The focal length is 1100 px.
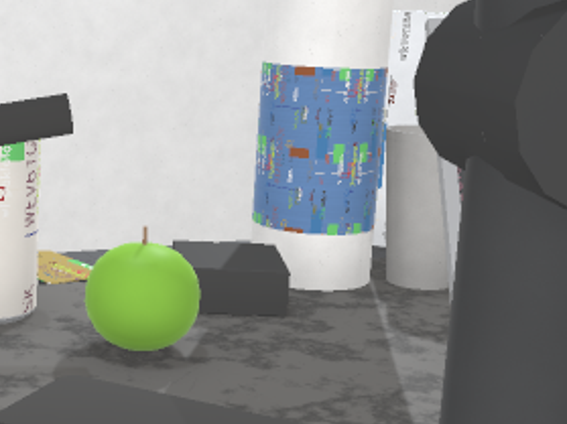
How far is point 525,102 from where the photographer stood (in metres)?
0.33

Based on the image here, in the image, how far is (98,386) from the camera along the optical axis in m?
0.53

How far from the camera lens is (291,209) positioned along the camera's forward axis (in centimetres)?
77.2

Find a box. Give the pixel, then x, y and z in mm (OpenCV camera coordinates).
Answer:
[238,276], at (-29, 41, 698)

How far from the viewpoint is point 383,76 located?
777 millimetres

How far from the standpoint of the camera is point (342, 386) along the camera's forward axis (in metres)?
0.59

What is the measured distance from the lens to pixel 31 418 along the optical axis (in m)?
0.48

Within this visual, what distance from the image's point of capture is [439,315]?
74.1 cm

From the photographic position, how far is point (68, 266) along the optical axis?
0.79 metres

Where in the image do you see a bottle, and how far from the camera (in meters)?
(326, 76), 0.752 meters
